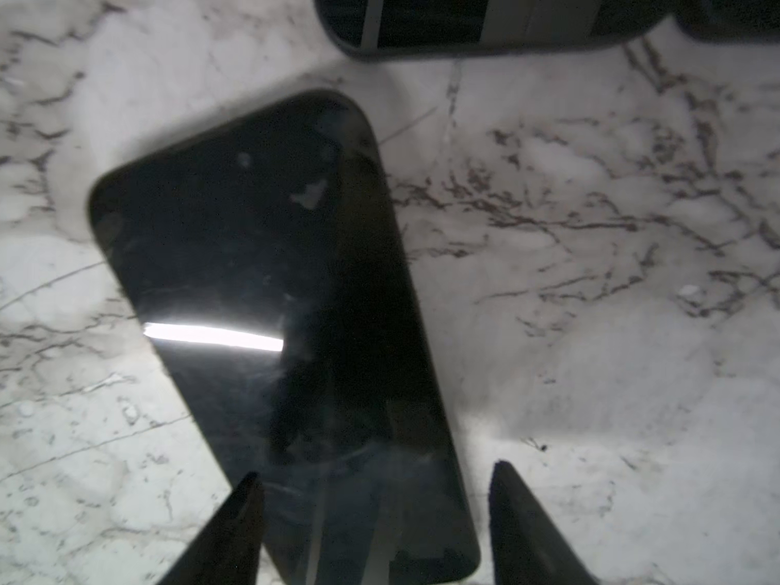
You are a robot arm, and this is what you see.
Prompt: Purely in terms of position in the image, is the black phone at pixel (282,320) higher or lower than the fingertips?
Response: Higher.

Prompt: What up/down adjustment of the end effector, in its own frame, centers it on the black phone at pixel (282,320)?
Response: 44 mm up.

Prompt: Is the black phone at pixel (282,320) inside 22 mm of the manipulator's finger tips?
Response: No.

